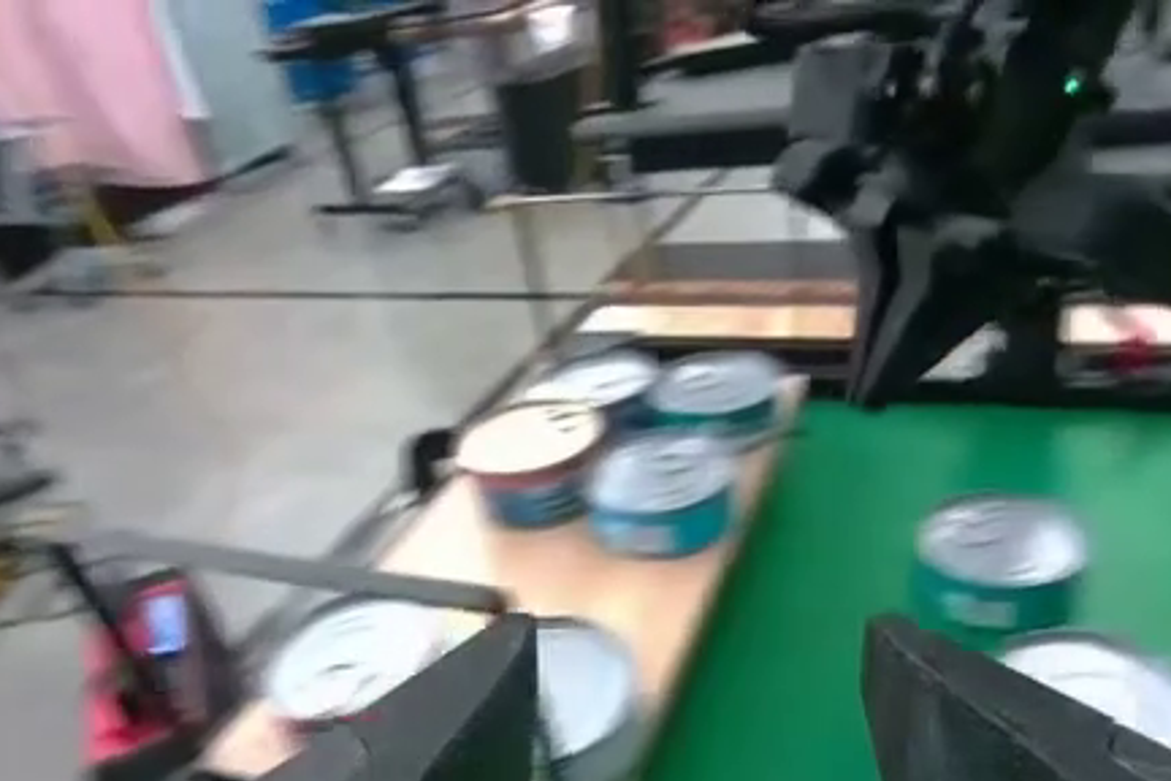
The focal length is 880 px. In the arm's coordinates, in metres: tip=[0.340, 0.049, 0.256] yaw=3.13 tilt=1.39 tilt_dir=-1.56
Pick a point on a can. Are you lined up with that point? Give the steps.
Can: pixel (660, 492)
Spot straight below the gripper: below the picture
Offset right in the picture ≈ -0.012 m
Offset up in the picture ≈ 0.325 m
Picture right, in the arm's axes = (cos(yaw), sin(yaw)) = (cos(3.13), sin(3.13)) = (-1.000, 0.012)
Picture up, in the arm's axes = (-sin(yaw), cos(yaw)) = (-0.012, -1.000)
Move = offset right · picture right + offset up · picture up = -0.012 · (-1.000, 0.012) + 0.325 · (-0.012, -1.000) = (0.008, -0.325) m
Goal = tip + move = (0.340, 0.049) + (0.008, -0.325) = (0.348, -0.276) m
Distance to move = √(0.008² + (-0.325)²) = 0.325 m
Lined up (within 0.02 m)? 0.325 ≥ 0.02, so no
